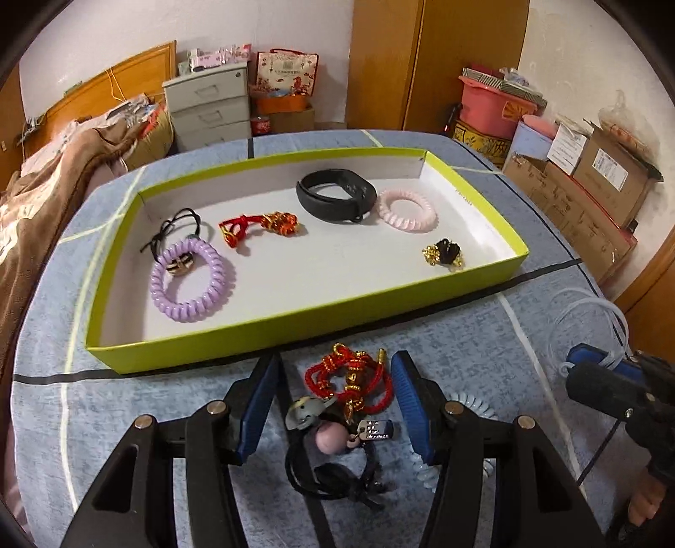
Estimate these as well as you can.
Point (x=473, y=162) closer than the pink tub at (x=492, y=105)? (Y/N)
Y
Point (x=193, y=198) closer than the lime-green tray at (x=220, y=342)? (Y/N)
N
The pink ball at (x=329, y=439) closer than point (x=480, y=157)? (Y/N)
Y
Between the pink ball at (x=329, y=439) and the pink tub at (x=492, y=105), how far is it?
Just about 107.7 cm.
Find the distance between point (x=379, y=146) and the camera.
Depth: 28.2 cm.
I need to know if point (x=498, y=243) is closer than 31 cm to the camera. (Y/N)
Y
